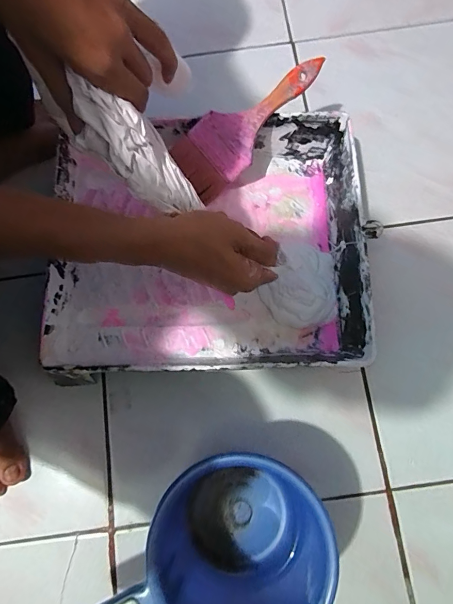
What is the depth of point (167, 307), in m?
0.40
